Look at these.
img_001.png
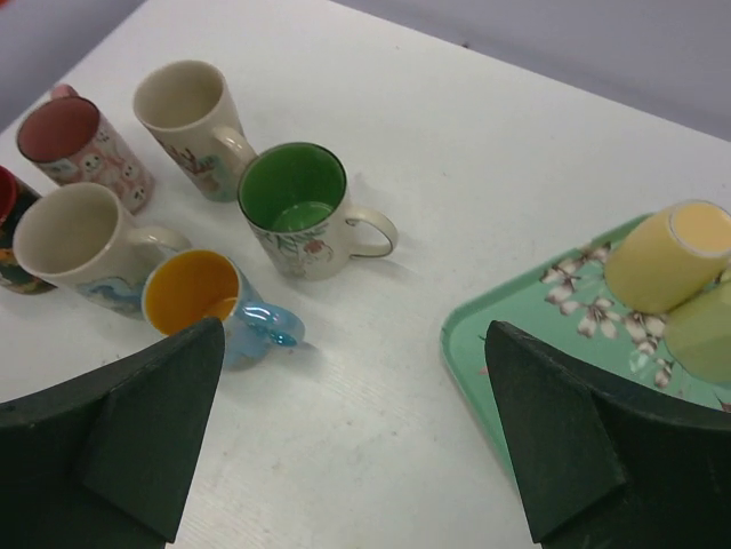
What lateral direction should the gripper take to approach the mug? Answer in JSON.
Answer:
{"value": "left"}
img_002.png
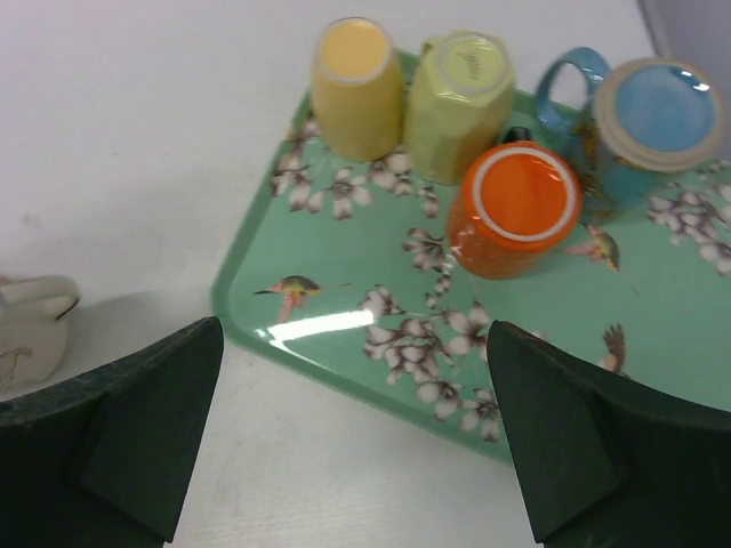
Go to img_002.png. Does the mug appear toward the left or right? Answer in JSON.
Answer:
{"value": "left"}
